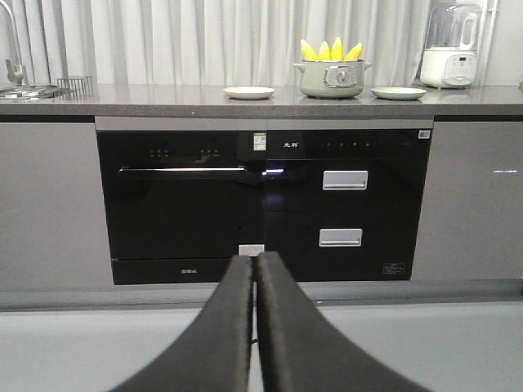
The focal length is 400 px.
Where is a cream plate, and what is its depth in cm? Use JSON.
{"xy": [248, 93], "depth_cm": 145.6}
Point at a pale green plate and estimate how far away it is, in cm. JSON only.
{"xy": [398, 93], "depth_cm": 145.8}
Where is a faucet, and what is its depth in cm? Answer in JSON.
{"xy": [15, 77], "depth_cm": 178.9}
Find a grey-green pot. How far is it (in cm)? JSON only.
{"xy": [332, 80], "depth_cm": 145.1}
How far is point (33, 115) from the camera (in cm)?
136.8
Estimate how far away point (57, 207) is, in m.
1.47
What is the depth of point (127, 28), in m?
1.88
